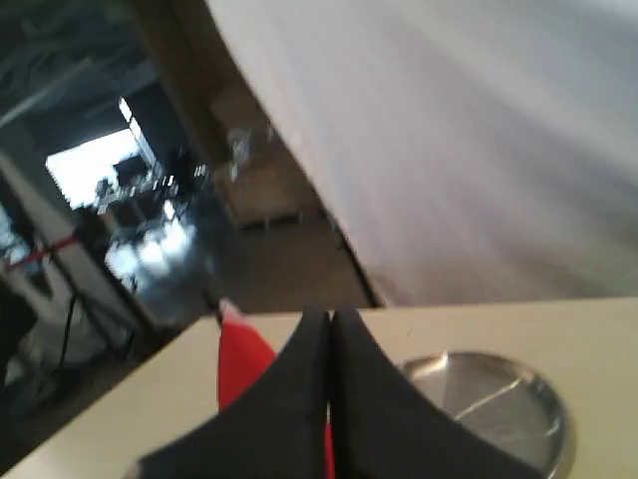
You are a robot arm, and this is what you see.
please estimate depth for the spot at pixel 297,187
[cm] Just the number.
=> 425
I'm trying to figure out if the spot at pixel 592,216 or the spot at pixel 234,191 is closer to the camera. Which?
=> spot at pixel 592,216
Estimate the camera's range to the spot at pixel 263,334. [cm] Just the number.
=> 97
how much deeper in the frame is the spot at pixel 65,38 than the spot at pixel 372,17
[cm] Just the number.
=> 369
